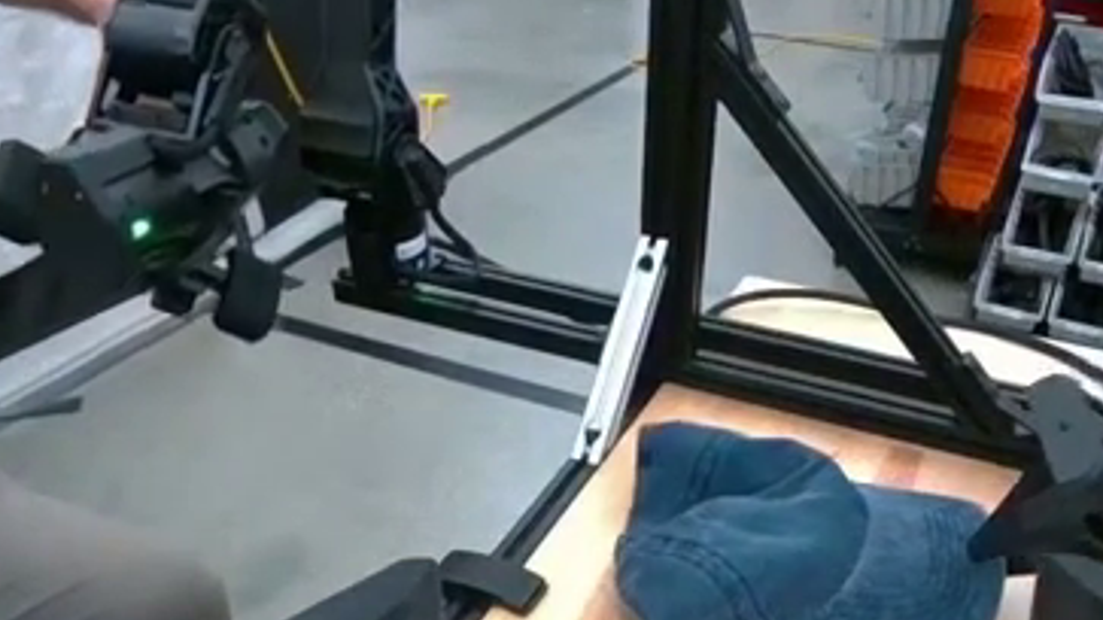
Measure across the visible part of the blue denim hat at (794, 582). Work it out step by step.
Real size ≈ 18.9 cm
Edges: (617, 552), (991, 617)
Apparent size = √((991 - 617)² + (617 - 552)²) = 380 px
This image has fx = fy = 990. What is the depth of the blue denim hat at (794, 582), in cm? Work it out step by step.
Depth = focal length × real size / apparent size = 990 × 18.9 / 380 = 49.2 cm
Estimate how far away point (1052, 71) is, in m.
2.01
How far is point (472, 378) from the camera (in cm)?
221.6
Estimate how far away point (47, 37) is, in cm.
195.0
